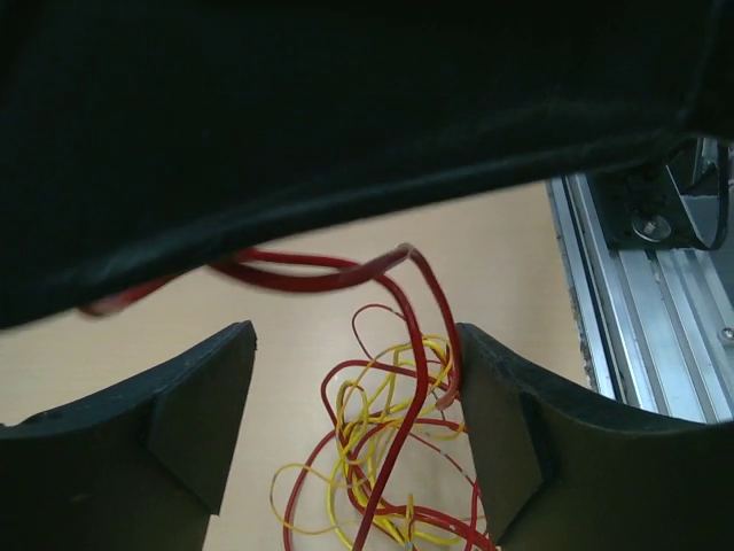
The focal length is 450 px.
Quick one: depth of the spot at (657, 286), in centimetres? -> I'd estimate 35.5 centimetres.
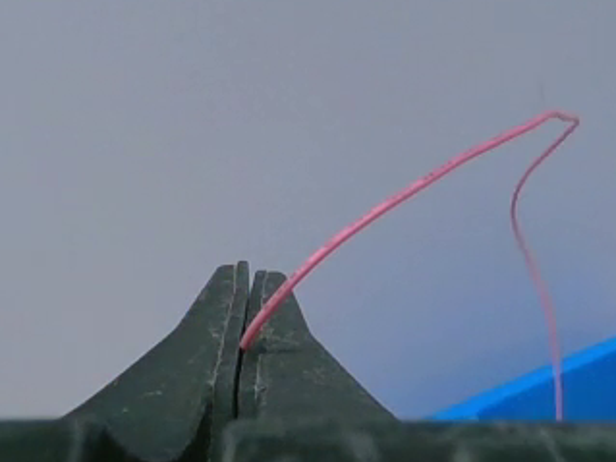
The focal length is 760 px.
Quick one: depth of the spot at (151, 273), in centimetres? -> I'd estimate 51.0 centimetres.
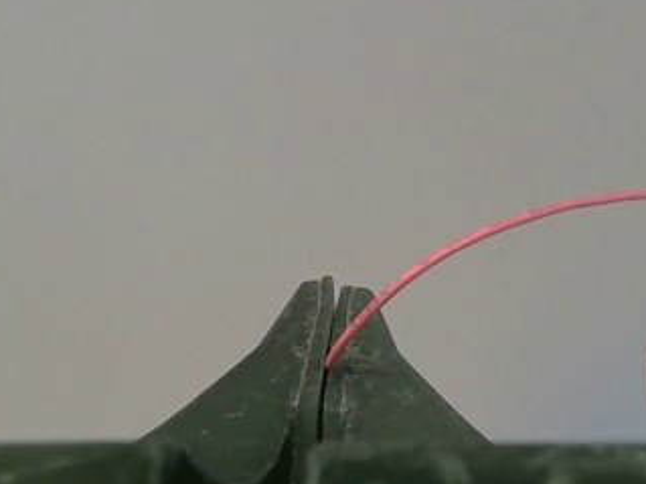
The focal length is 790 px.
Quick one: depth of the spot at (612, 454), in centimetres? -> I'd estimate 3.3 centimetres.
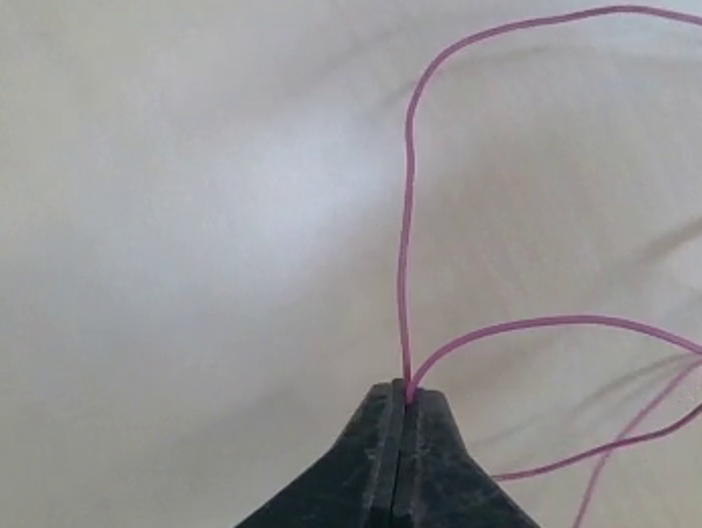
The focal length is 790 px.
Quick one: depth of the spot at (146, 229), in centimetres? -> I'd estimate 19.4 centimetres.
